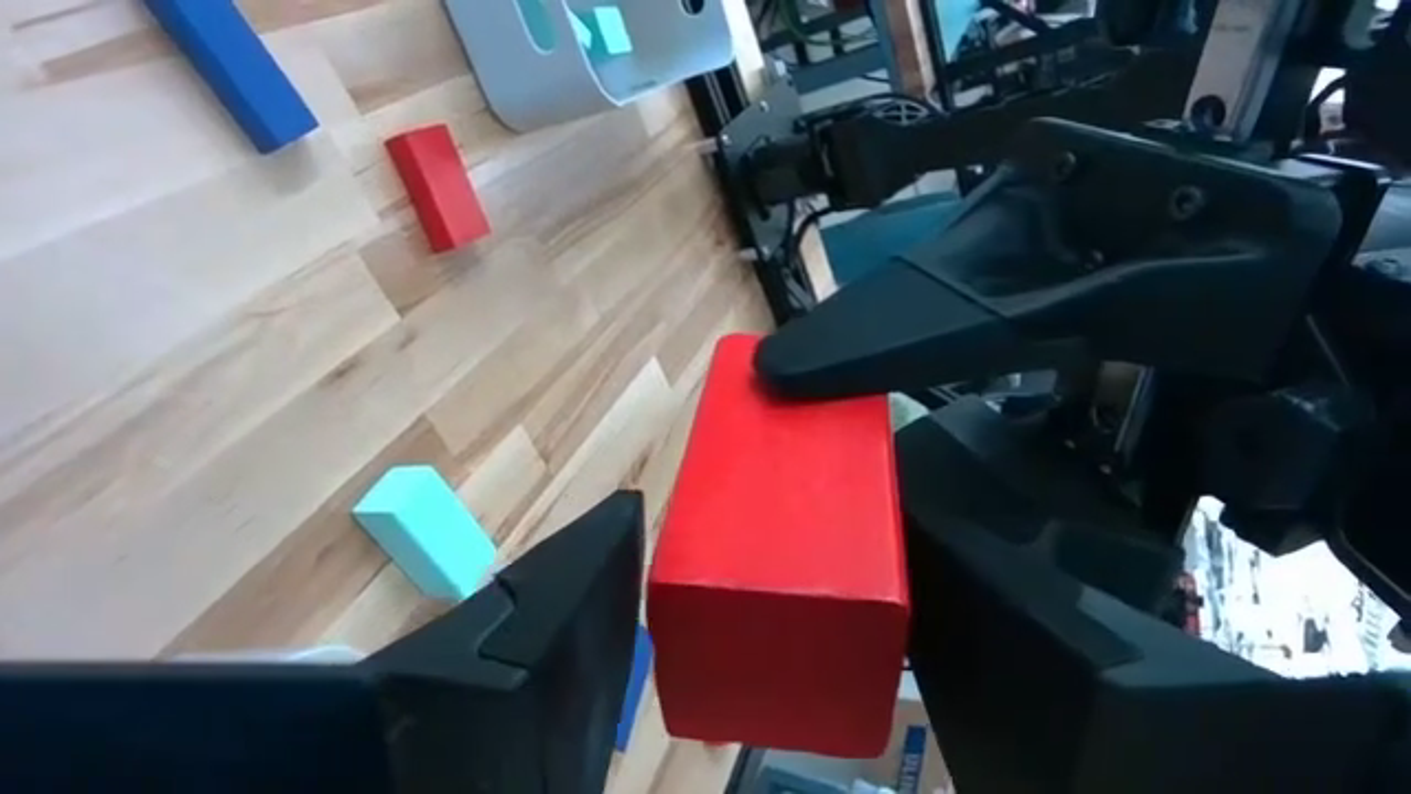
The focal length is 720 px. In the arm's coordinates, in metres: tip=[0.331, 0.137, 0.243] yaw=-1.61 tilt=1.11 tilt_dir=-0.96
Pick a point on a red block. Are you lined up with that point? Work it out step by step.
Red block: at (777, 581)
Where the gripper would land, going straight down: (101, 549)
Offset right in the picture ≈ -0.022 m (as if seen from straight overhead; perspective puts the point's pixel right of the landing spot)
Offset up in the picture ≈ -0.008 m
Picture right, in the arm's axes = (cos(yaw), sin(yaw)) = (cos(-1.61), sin(-1.61)) = (-0.039, -0.999)
Picture up, in the arm's axes = (-sin(yaw), cos(yaw)) = (0.999, -0.039)
Move = offset right × picture right + offset up × picture up = -0.022 × (-0.039, -0.999) + (-0.008) × (0.999, -0.039) = (-0.007, 0.022) m
Target = tip + move = (0.331, 0.137) + (-0.007, 0.022) = (0.324, 0.159) m
Distance to move = √((-0.007)² + 0.022²) = 0.023 m
Lined up (within 0.02 m)? 0.023 ≥ 0.02, so no
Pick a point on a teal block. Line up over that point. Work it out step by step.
Teal block: at (413, 517)
Where the gripper would land, going straight down: (101, 549)
Offset right in the picture ≈ 0.104 m
Offset up in the picture ≈ 0.016 m
Picture right, in the arm's axes = (cos(yaw), sin(yaw)) = (cos(-1.61), sin(-1.61)) = (-0.039, -0.999)
Picture up, in the arm's axes = (-sin(yaw), cos(yaw)) = (0.999, -0.039)
Move = offset right × picture right + offset up × picture up = 0.104 × (-0.039, -0.999) + 0.016 × (0.999, -0.039) = (0.012, -0.105) m
Target = tip + move = (0.331, 0.137) + (0.012, -0.105) = (0.343, 0.032) m
Distance to move = √(0.012² + (-0.105)²) = 0.106 m
Lined up already (within 0.02 m)? 0.106 ≥ 0.02, so no
